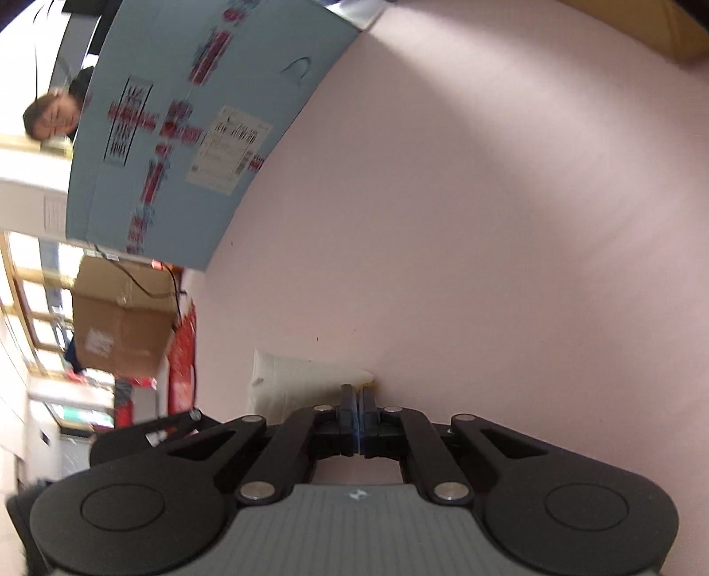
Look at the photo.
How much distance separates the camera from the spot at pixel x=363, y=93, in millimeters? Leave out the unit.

248

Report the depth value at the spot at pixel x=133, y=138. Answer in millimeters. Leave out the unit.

312

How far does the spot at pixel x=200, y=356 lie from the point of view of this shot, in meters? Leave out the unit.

0.474

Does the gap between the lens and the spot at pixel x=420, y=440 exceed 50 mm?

yes

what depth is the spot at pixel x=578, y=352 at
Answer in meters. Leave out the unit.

0.098

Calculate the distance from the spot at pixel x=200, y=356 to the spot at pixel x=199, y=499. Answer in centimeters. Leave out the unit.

47.6

